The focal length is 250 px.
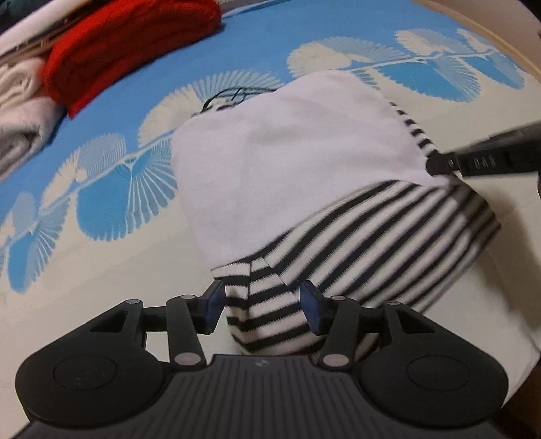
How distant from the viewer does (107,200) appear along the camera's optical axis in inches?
13.43

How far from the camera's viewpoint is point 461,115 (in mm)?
273

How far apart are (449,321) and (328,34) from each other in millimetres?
624

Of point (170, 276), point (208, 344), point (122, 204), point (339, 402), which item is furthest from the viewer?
point (122, 204)

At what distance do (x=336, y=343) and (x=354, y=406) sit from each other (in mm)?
26

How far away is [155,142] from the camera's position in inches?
14.63

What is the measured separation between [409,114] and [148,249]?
1.282 ft

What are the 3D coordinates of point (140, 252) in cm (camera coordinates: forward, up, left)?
(27.5, -3.2, 15.1)

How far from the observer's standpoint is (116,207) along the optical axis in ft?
1.074

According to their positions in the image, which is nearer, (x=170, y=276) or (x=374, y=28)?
(x=170, y=276)

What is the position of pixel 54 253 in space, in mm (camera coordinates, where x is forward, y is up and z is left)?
(321, -48, 368)

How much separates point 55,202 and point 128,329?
1.672ft

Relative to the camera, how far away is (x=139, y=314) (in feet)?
0.272

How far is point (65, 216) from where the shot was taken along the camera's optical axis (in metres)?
0.355

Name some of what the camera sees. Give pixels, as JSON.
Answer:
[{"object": "striped garment", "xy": [389, 243]}, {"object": "thin black cord", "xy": [208, 103]}]

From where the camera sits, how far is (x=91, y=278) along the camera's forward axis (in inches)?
11.00

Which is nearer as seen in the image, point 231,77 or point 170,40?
point 231,77

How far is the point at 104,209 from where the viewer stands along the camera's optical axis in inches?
13.08
